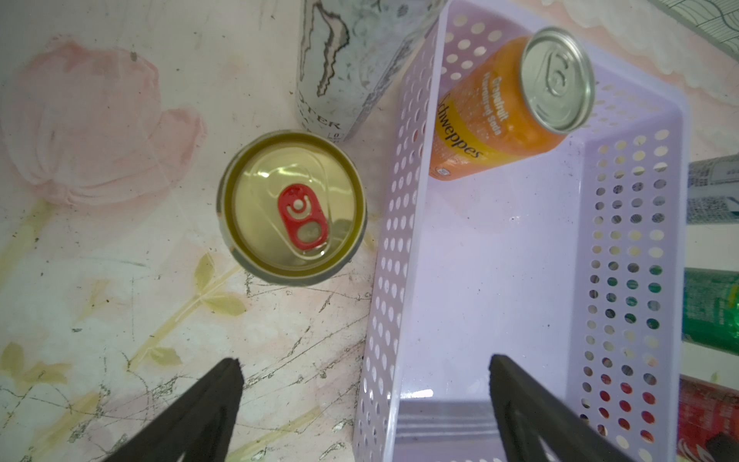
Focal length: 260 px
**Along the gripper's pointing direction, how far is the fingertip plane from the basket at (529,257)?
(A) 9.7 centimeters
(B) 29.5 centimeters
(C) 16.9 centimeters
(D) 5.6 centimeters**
C

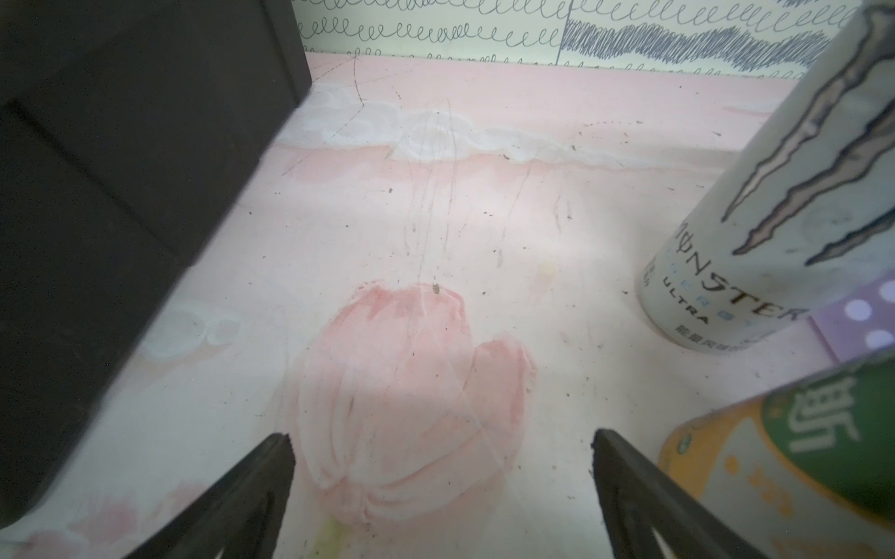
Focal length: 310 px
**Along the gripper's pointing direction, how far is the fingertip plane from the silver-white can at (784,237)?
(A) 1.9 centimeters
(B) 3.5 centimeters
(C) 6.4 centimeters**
B

